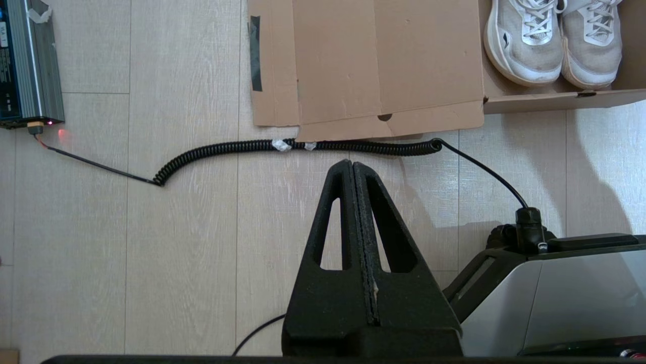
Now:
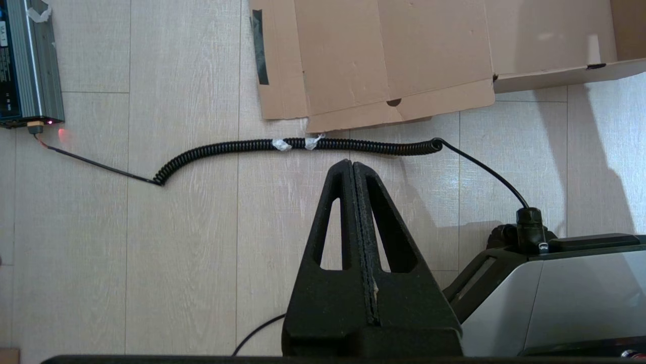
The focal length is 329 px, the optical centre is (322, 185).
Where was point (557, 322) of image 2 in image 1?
[557, 321]
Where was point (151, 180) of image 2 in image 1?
[151, 180]
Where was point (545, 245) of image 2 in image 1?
[544, 245]
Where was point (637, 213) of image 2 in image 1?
[636, 213]
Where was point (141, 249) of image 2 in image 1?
[141, 250]
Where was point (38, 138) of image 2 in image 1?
[38, 139]
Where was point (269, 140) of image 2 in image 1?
[269, 141]
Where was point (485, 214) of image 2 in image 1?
[485, 214]
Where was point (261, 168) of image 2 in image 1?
[260, 169]
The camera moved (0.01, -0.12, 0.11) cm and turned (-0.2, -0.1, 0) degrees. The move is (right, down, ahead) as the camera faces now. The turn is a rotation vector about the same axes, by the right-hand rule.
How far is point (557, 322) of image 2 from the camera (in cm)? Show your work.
In image 1: (557, 321)
Lens distortion: small
With the camera's turn undone = (557, 321) rotated by (0.2, 0.1, 0) degrees = (558, 320)
Parallax in y = 320 - 322 = -2 px, too small to triangulate
Depth ≈ 35.3 cm
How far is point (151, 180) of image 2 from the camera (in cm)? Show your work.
In image 1: (151, 180)
Lens distortion: small
With the camera's turn undone = (151, 180) rotated by (0.2, 0.1, 0) degrees = (152, 179)
Parallax in x = 152 - 151 = 1 px, too small to triangulate
Depth ≈ 60.2 cm
